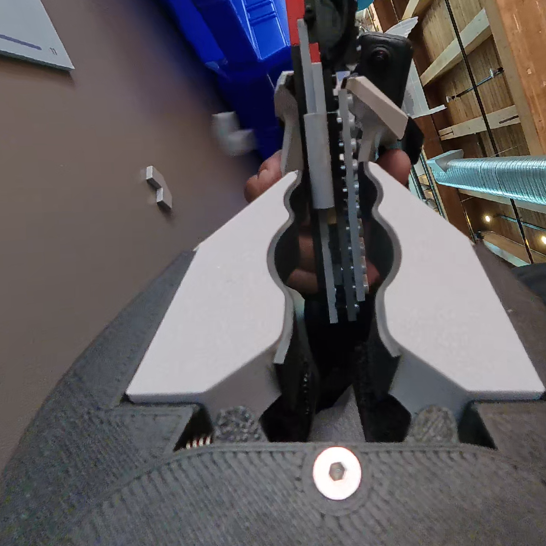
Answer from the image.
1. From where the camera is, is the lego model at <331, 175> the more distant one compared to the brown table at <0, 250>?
Yes
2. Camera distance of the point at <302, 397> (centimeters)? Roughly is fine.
That's 26 centimeters.
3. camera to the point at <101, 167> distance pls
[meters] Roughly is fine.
Roughly 0.16 meters from the viewpoint.
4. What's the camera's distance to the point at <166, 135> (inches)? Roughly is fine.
Its depth is about 9 inches.
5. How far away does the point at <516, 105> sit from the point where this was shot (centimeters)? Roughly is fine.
Its depth is about 332 centimeters.
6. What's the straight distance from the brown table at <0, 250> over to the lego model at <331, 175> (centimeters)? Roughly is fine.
About 9 centimeters.
